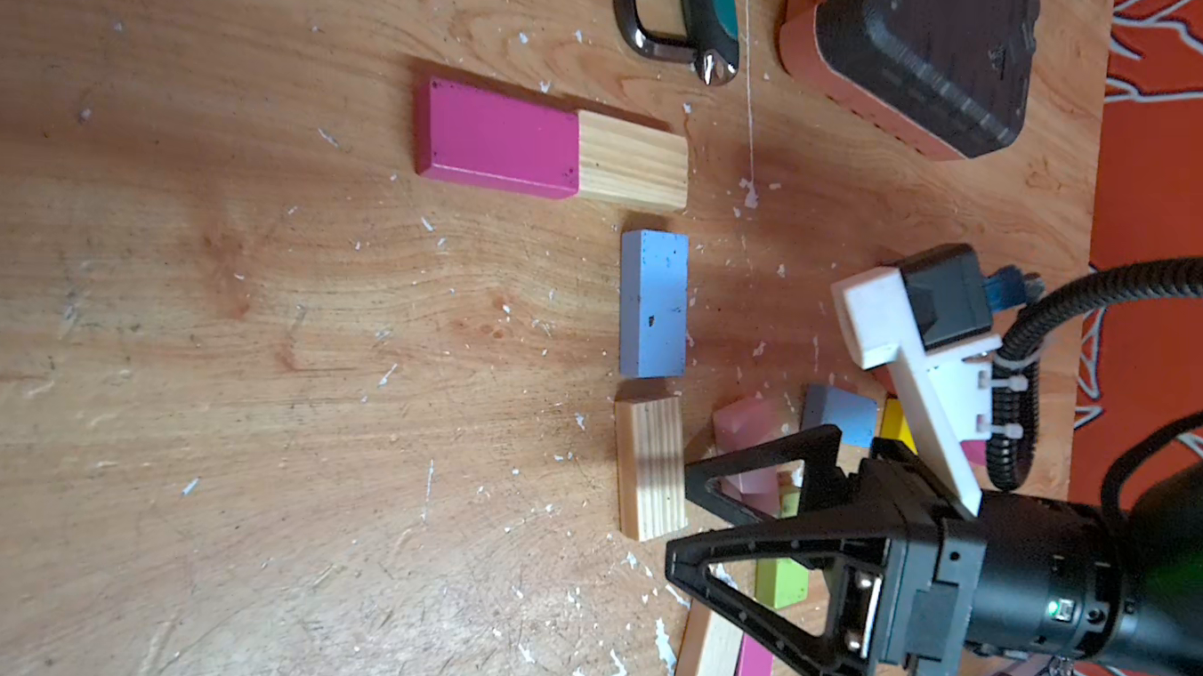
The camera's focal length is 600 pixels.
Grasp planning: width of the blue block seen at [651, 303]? 0.031 m
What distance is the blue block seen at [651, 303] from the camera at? 0.262 m
